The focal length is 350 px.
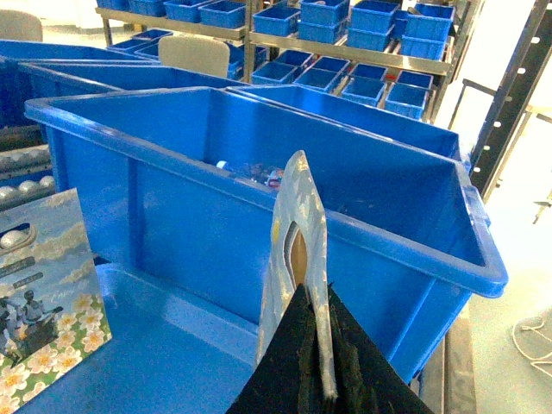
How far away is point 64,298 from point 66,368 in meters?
0.066

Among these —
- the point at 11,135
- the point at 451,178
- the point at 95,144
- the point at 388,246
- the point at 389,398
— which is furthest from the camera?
the point at 11,135

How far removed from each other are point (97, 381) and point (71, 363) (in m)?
0.028

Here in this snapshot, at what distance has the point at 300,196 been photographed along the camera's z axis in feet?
0.400

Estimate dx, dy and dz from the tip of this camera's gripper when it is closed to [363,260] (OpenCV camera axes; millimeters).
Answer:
(54, 14, 166)

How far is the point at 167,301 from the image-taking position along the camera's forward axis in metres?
0.364

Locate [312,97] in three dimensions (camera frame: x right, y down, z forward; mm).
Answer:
(78, -302, 893)

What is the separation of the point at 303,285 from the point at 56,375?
0.302 m

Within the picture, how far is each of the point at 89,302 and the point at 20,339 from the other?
5.6 centimetres

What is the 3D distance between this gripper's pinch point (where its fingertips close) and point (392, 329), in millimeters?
213

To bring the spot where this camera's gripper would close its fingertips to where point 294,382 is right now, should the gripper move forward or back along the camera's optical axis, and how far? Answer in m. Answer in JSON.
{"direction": "back", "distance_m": 0.037}

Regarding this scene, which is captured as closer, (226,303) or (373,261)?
(373,261)

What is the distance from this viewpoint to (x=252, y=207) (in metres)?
0.284

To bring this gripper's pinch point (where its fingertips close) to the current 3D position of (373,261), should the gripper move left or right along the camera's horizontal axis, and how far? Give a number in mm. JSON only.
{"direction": "right", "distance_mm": 60}

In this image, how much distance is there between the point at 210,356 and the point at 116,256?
0.156 meters

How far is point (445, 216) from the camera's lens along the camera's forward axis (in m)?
0.426

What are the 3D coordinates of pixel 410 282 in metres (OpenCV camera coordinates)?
(0.097, 0.053, 0.261)

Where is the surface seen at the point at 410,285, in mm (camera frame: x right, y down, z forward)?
(98, 56, 262)

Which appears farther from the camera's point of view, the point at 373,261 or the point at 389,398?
the point at 373,261

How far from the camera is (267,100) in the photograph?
2.066ft

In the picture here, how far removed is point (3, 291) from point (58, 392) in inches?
4.14

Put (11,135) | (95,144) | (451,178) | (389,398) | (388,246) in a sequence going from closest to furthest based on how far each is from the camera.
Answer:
(389,398)
(388,246)
(95,144)
(451,178)
(11,135)

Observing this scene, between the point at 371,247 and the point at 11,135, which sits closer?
the point at 371,247

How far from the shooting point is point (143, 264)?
0.378 metres

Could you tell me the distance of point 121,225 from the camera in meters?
0.364

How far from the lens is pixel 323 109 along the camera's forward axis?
88.9cm

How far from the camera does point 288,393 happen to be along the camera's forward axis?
2.43 inches
